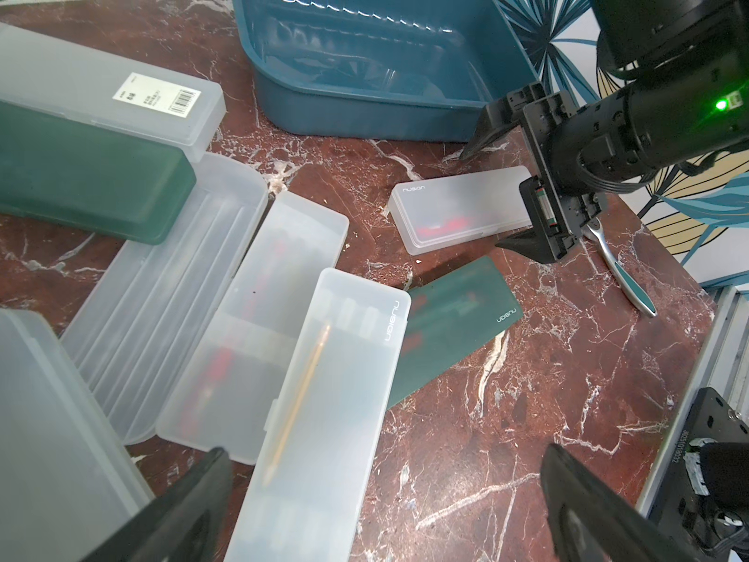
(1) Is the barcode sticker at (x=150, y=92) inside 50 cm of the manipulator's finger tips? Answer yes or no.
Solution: yes
